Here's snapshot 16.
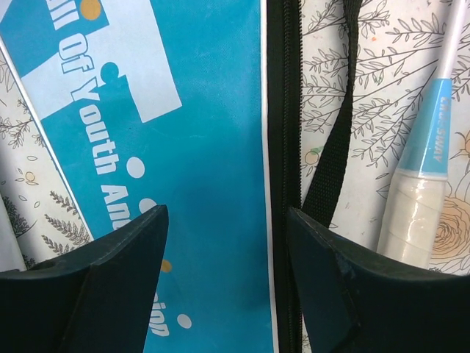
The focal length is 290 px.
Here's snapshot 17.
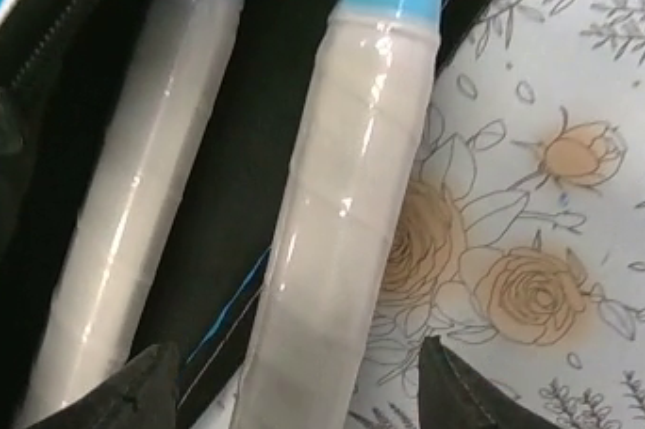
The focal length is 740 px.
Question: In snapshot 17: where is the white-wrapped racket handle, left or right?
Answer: Left.

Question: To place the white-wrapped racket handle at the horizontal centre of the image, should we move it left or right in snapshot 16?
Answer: Left.

